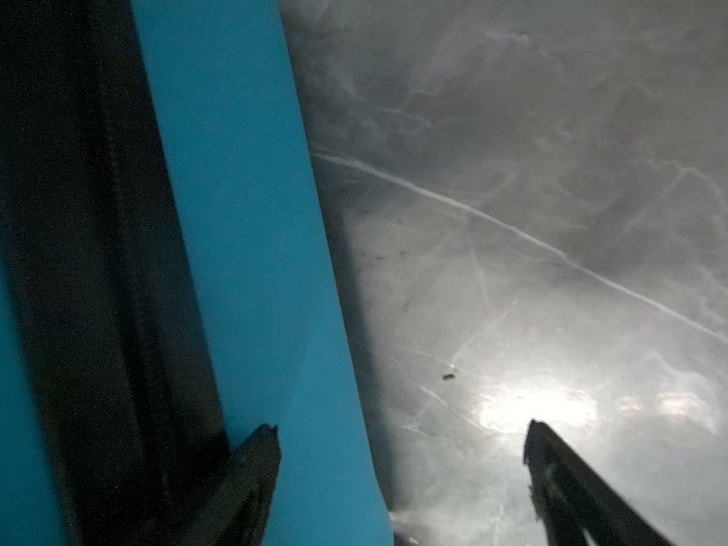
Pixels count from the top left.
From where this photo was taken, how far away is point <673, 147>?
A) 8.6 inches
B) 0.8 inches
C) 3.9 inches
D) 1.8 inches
C

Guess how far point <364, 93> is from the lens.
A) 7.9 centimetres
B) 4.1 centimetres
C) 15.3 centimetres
C

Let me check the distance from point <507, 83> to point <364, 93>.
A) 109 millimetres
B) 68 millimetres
B

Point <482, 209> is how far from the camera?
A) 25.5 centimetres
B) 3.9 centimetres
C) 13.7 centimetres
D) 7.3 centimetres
C

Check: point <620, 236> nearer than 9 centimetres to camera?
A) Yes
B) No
B

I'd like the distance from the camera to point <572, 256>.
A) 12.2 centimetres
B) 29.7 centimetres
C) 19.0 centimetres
A

